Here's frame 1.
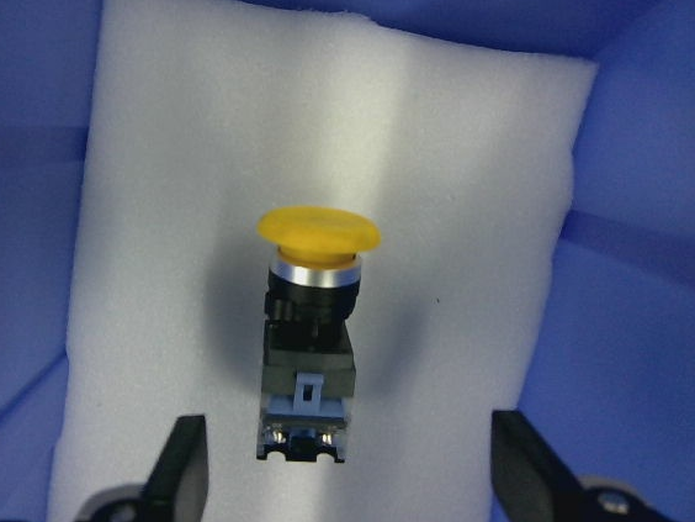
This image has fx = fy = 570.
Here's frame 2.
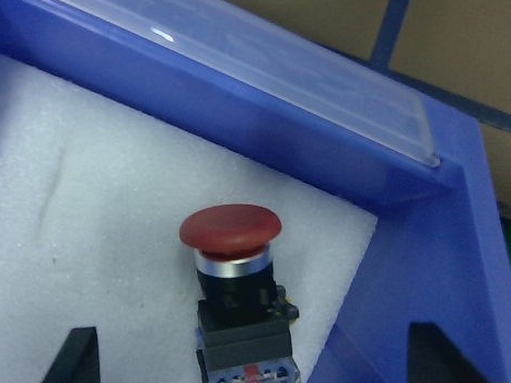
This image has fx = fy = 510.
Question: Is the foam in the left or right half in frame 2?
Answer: left

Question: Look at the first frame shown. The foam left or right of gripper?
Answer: left

